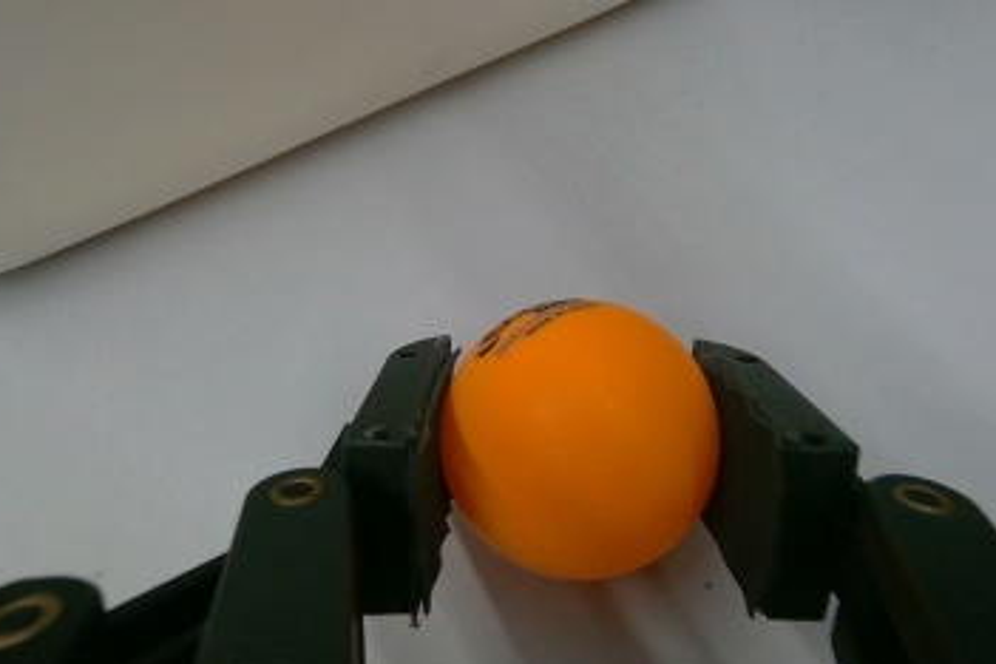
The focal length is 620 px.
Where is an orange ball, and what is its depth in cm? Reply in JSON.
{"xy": [580, 432], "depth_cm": 6.7}
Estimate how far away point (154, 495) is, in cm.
11.4
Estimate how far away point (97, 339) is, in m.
0.13
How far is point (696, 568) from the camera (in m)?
0.10
